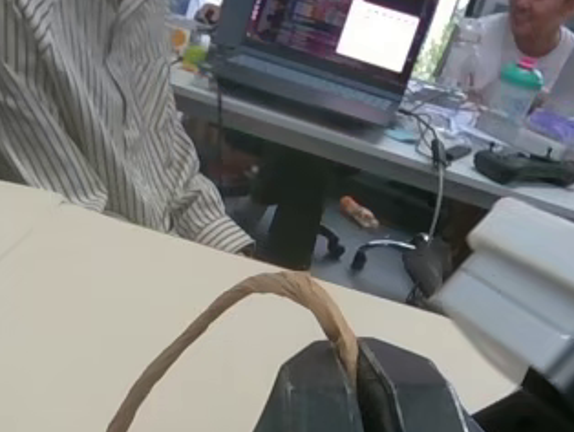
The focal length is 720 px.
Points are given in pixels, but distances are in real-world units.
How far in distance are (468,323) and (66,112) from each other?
78.4 cm

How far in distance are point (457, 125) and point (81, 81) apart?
705mm

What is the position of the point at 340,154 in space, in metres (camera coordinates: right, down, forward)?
(0.081, -0.092, 1.138)

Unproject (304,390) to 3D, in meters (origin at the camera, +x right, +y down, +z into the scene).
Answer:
(0.002, 0.019, 0.075)

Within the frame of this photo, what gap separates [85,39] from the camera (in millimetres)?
900

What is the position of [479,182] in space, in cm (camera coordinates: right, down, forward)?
(28.9, -4.9, 111.2)

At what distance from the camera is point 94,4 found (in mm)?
920

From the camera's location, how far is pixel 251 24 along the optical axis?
1307mm

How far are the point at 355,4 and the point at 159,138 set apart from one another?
46.3 cm

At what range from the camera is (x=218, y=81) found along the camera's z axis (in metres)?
1.184

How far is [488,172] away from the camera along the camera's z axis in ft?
3.750

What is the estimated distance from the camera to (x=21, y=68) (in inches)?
32.16

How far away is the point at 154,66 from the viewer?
999mm

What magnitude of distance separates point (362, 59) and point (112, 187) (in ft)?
1.820

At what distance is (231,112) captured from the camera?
3.753ft

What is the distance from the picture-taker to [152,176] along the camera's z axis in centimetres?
99.5
